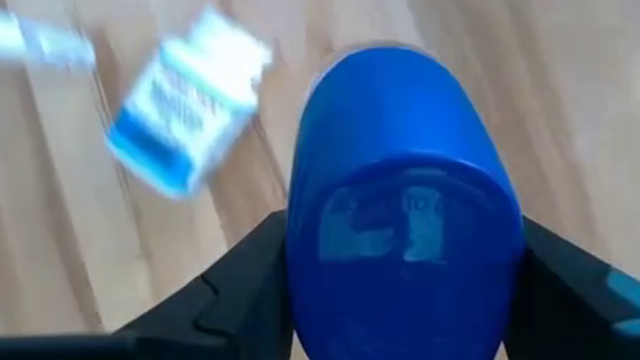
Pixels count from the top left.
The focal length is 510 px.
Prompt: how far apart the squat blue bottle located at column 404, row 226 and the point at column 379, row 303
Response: 0.6 inches

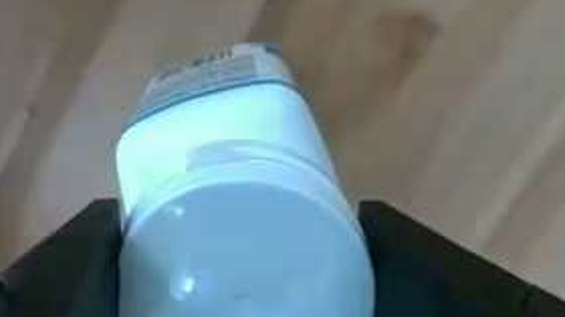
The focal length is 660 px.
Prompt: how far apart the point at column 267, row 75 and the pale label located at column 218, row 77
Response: 0.4 inches

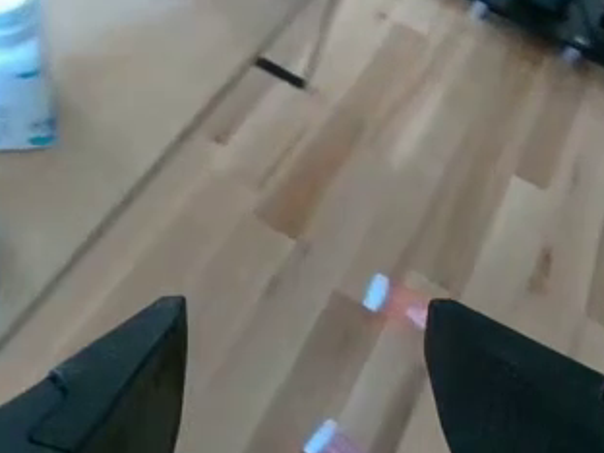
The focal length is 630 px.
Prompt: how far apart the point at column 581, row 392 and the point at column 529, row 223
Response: 19.8 inches

